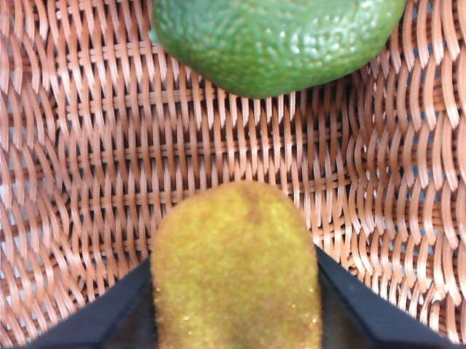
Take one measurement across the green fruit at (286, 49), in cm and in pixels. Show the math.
True size ≈ 7.4 cm
Opposite edges: (165, 49), (381, 49)
Size in the image = 381 - 165 = 216 px
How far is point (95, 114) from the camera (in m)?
0.15
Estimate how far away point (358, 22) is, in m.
0.10
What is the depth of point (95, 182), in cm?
15.3
